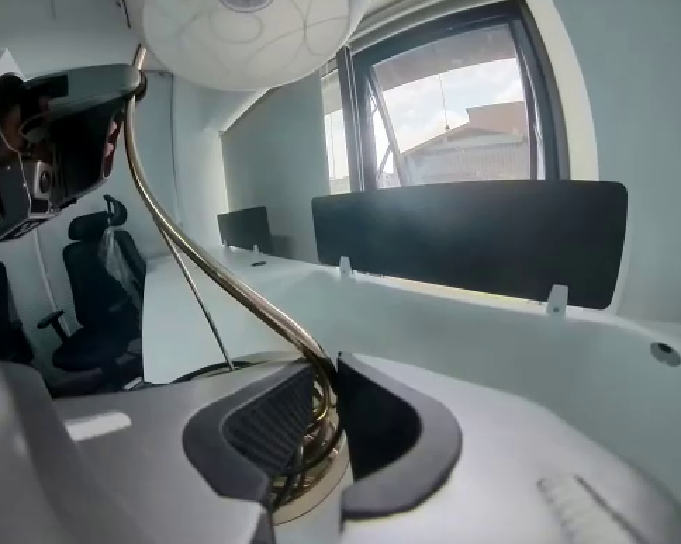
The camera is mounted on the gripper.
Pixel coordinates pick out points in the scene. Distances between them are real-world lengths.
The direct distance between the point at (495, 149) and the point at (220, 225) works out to 161 centimetres.
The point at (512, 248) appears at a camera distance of 36 centimetres.
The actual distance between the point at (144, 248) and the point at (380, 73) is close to 178 centimetres.
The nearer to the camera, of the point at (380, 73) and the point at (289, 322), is the point at (289, 322).
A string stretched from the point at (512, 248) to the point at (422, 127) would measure 58 centimetres.
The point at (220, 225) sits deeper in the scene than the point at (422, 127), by 71 centimetres.
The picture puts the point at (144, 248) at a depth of 118 centimetres.
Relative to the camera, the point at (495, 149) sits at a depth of 54 centimetres.
